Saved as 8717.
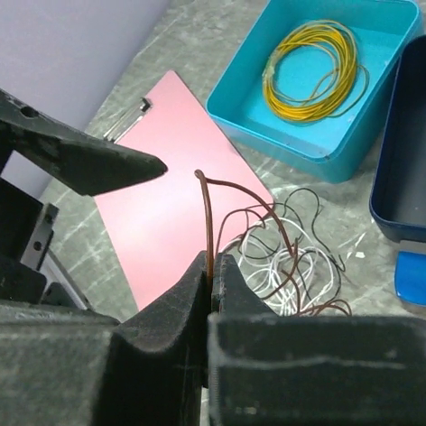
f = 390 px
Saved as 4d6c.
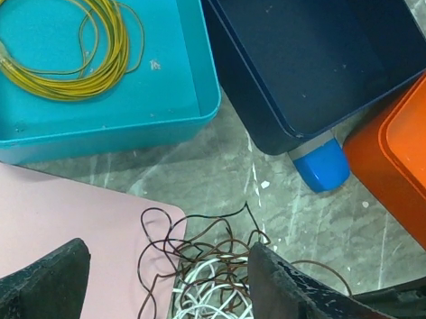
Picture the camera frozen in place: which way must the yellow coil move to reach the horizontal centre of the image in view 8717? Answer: left
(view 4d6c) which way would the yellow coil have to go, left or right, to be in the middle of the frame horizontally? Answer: right
